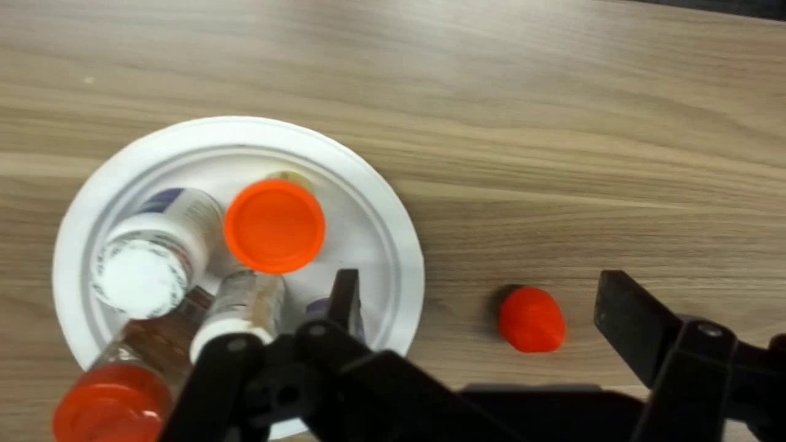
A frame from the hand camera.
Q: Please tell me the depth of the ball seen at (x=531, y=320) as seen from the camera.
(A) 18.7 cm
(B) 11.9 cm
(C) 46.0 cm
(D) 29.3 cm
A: (D) 29.3 cm
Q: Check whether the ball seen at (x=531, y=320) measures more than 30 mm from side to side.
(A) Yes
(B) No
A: (A) Yes
